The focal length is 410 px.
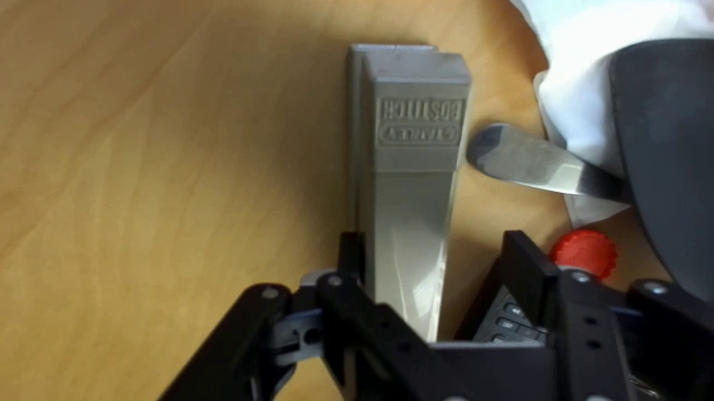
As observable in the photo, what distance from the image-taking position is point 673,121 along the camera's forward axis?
0.18 metres

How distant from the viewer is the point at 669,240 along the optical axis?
180 mm

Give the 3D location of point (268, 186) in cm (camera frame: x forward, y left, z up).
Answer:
(18.6, 4.1, 0.8)

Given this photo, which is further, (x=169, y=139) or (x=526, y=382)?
(x=169, y=139)

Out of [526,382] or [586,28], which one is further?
[586,28]

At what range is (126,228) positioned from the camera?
0.605ft

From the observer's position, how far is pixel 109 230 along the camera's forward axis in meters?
0.18

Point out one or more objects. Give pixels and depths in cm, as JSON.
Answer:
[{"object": "table", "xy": [167, 195], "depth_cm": 18.2}, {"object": "likely spatula", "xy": [669, 151], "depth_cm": 17.9}, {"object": "white sheet", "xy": [585, 83], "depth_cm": 17.8}]

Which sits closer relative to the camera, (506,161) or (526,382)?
(526,382)

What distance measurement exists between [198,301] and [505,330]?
144 mm

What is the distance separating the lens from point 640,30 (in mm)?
172

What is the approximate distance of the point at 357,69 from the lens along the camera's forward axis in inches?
6.41

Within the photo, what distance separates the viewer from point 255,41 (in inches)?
6.75

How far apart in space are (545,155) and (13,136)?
8.96 inches

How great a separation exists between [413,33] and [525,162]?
3.00 inches

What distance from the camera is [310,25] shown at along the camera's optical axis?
17.1 centimetres

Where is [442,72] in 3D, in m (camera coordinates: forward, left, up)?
(0.125, -0.026, 0.040)

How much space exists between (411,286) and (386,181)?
45 mm
